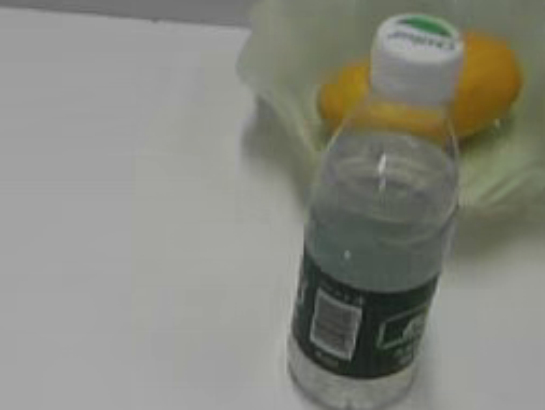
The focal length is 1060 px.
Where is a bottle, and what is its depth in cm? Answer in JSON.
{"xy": [382, 214], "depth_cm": 38.4}
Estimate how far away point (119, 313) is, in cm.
49.0
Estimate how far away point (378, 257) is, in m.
0.393
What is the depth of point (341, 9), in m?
0.614
